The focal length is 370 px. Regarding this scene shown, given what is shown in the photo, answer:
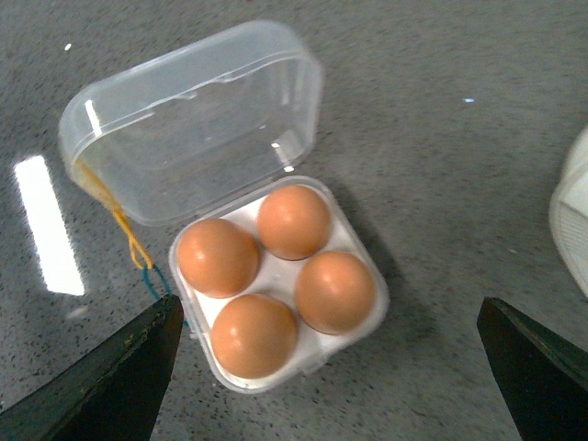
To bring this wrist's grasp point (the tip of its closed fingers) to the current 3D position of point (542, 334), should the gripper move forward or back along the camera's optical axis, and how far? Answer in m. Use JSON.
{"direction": "back", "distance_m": 0.020}

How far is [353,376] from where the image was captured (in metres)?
0.209

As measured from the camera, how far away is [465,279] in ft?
0.737

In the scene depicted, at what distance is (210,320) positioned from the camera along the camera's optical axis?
7.50 inches

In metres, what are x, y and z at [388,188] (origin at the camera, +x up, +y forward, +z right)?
(0.025, 0.250, 0.064)

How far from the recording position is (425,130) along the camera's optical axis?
0.867ft

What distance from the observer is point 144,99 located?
11.6cm

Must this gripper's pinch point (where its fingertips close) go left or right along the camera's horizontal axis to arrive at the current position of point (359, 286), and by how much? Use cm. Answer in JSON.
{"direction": "right", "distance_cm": 2.2}

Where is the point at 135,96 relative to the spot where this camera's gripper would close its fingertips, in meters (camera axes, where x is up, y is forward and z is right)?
(0.064, 0.016, -0.059)

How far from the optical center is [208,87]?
11.9 cm

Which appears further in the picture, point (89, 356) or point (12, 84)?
point (12, 84)

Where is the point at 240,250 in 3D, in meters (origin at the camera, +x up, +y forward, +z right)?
(-0.013, 0.186, -0.028)

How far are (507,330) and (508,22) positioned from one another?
1.012 feet

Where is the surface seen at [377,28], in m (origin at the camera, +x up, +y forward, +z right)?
(0.163, 0.302, 0.069)

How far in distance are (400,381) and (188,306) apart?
0.410 feet

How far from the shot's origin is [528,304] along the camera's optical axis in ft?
0.713

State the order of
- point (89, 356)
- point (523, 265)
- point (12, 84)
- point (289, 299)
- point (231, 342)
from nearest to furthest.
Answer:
point (89, 356), point (231, 342), point (289, 299), point (523, 265), point (12, 84)

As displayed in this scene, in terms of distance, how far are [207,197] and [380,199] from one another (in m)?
0.114

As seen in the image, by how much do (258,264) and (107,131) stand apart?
108 mm

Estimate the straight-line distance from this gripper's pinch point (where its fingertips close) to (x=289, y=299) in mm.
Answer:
96

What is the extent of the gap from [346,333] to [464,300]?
0.085m

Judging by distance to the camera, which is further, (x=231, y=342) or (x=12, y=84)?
(x=12, y=84)

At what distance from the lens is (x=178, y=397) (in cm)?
20.8

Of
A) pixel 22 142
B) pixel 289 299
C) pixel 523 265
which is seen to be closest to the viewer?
pixel 289 299

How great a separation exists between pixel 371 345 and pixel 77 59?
0.318 m

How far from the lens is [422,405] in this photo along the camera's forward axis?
0.659 ft

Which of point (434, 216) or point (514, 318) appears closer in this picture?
point (514, 318)
